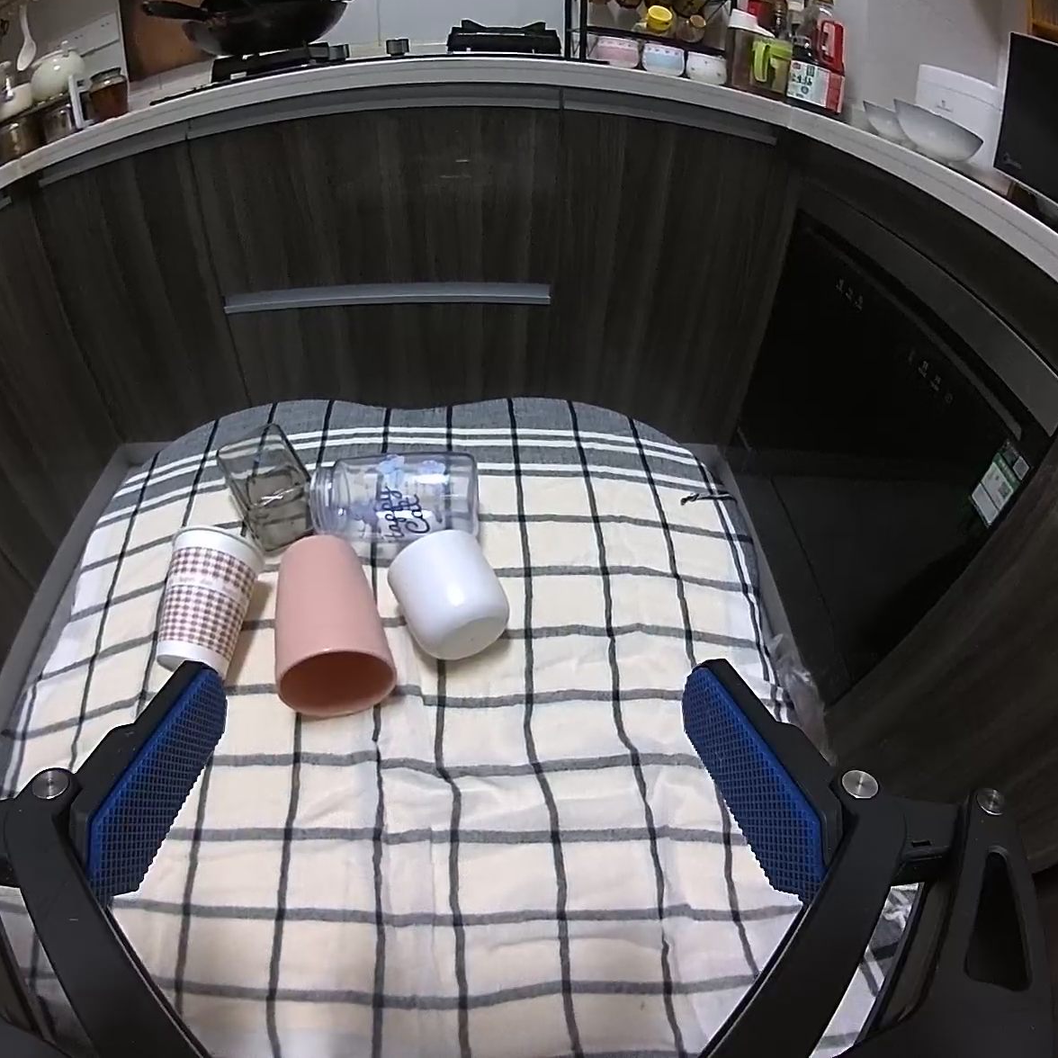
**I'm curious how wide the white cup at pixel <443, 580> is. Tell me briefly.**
Measured across, the white cup at pixel <443, 580> comes to 0.063m.

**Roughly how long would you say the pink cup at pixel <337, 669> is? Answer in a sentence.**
The overall length of the pink cup at pixel <337, 669> works out to 0.121m.

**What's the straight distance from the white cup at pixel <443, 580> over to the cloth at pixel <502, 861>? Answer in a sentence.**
The white cup at pixel <443, 580> and the cloth at pixel <502, 861> sit about 0.177m from each other.

